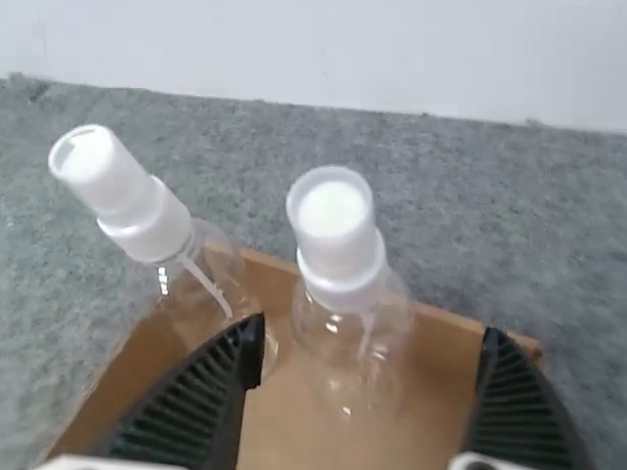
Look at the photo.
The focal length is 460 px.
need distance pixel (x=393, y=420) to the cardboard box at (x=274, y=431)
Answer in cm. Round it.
6 cm

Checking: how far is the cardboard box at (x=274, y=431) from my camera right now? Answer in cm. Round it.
21 cm

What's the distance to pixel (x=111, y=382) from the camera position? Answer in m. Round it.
0.19 m

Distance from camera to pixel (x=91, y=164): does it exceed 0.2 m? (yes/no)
No

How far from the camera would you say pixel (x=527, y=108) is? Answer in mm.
304 mm

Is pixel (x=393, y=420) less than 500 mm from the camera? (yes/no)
Yes

